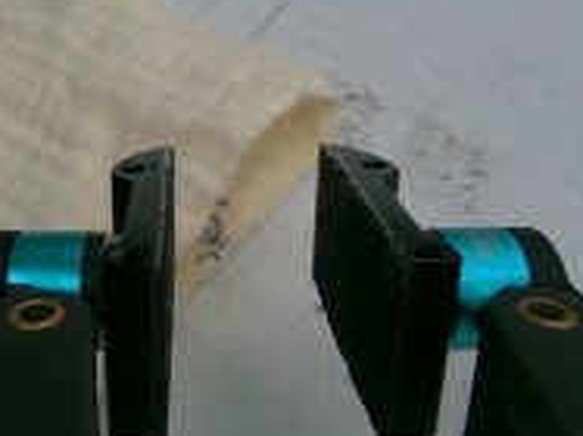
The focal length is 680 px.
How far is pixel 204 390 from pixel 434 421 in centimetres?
7.0

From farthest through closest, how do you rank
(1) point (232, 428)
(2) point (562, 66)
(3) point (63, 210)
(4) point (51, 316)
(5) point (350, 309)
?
(2) point (562, 66), (3) point (63, 210), (1) point (232, 428), (5) point (350, 309), (4) point (51, 316)

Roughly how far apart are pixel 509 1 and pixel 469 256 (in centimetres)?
14.9

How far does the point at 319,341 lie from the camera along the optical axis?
0.484 feet

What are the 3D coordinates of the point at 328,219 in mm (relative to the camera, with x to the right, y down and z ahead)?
(5, 0, 101)

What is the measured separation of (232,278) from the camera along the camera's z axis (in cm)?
15.4

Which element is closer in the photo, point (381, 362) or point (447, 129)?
point (381, 362)

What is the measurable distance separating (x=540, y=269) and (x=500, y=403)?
0.019 meters

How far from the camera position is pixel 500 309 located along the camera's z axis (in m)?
0.074

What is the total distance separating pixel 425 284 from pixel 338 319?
24 mm

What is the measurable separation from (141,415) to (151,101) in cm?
11.0

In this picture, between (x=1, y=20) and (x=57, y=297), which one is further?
(x=1, y=20)

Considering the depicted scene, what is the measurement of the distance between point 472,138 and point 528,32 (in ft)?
0.144

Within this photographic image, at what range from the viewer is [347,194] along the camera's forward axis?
93 mm

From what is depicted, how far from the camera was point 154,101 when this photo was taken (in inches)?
6.73

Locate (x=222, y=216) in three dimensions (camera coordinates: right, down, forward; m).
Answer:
(-0.017, 0.000, 0.160)

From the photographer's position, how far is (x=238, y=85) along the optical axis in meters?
0.170

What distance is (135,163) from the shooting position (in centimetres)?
9.5

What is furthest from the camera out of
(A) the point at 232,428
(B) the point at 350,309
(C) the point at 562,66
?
(C) the point at 562,66

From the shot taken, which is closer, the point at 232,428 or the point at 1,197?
the point at 232,428

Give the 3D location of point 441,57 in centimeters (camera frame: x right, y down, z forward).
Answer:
(4.0, -4.5, 19.4)

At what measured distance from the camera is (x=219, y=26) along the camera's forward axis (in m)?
0.199

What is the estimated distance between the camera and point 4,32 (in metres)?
0.197
